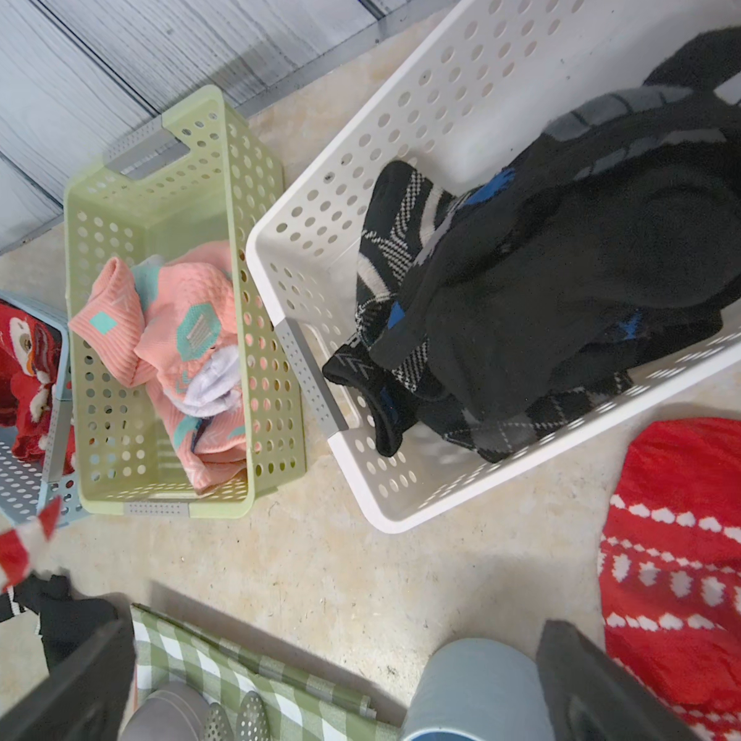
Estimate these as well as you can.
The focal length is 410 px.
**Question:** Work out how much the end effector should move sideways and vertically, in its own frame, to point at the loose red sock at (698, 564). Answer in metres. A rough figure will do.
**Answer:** Go 0.20 metres right and 0.09 metres down.

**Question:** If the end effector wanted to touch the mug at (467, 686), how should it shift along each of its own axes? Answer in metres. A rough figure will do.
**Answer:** Shift 0.08 metres right, 0.17 metres down and 0.09 metres forward.

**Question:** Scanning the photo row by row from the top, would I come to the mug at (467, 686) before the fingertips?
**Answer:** No.

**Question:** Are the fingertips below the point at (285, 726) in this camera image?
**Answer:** No.

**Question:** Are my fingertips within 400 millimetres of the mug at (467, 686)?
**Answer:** yes

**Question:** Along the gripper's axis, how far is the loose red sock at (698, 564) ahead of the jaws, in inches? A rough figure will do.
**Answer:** 4 inches more.

